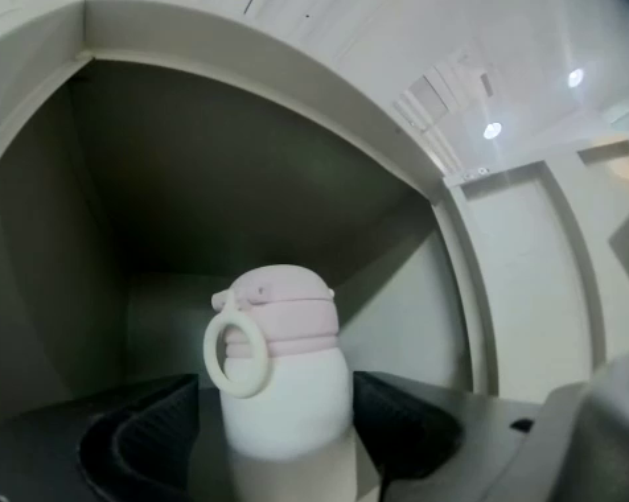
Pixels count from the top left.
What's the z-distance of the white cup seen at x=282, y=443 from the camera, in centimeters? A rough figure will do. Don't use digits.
Five centimetres.
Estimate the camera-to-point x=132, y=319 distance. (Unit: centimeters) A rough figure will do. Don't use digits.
Twenty-five centimetres.
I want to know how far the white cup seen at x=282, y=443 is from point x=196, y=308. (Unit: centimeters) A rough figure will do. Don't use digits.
Thirty-five centimetres.
